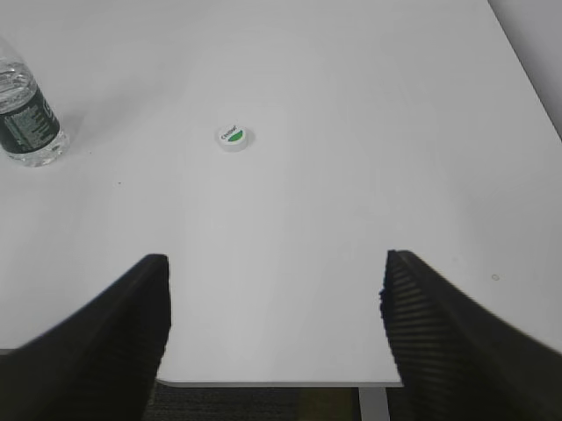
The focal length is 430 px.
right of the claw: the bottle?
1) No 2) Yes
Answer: 1
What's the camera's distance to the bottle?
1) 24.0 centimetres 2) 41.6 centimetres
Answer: 2
